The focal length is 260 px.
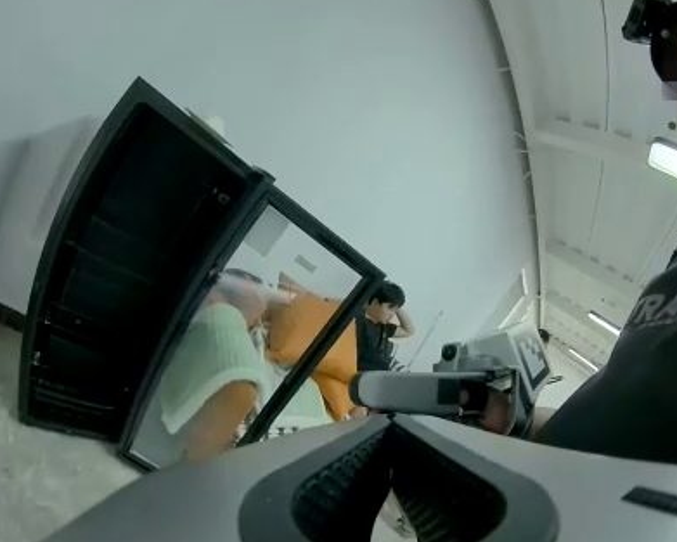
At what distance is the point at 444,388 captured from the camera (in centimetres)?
16.9

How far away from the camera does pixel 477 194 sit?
1.895 metres

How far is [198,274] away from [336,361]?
2.518ft

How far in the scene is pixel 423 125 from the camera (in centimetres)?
137.7

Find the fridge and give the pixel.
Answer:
(106, 288)

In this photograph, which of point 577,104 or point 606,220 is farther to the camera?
point 606,220

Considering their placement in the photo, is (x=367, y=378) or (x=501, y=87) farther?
(x=501, y=87)

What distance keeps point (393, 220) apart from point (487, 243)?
1296 mm

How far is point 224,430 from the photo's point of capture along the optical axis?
0.738 meters

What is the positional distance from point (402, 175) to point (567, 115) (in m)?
1.515

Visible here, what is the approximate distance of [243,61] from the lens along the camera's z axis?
86.3 centimetres

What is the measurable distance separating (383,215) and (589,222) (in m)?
2.431

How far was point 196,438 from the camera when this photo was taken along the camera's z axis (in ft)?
2.415

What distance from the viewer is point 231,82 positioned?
0.884 metres

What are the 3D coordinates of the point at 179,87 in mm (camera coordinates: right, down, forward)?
(-595, -657, 799)

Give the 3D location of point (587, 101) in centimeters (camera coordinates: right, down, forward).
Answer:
(169.5, -127.2, 116.6)

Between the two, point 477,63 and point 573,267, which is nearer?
point 477,63

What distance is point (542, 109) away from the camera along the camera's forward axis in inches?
59.98
